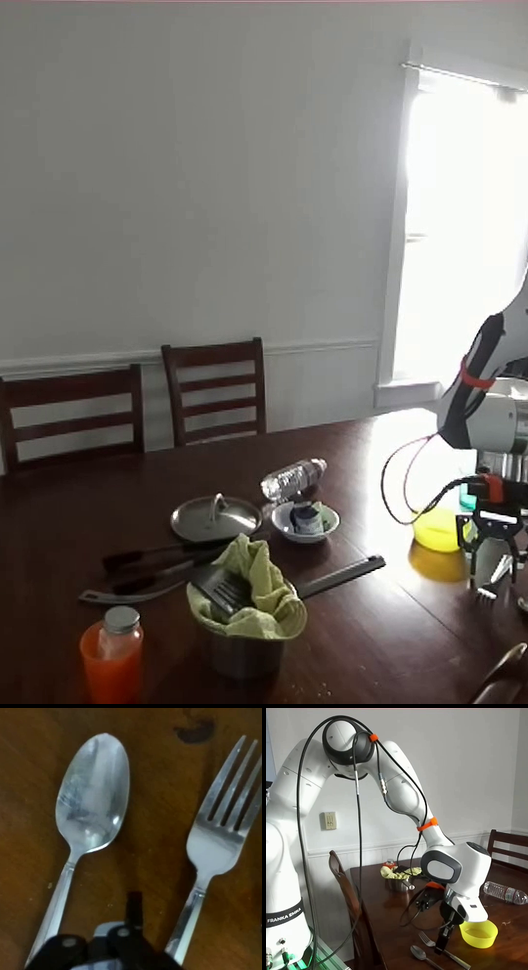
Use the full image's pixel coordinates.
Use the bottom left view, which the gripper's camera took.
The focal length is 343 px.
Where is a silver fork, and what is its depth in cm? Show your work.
Pixel: (213, 846)
Edges: (187, 838), (237, 860)
Size in the image = sqrt((237 - 187)^2 + (860 - 838)^2) = 55 px
Real size ≈ 2.7 cm
Depth = focal length * real size / size in the image = 343 * 2.7 / 55 = 16.8 cm
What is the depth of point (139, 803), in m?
0.173
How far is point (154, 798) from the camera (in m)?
0.173
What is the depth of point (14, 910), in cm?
17.6
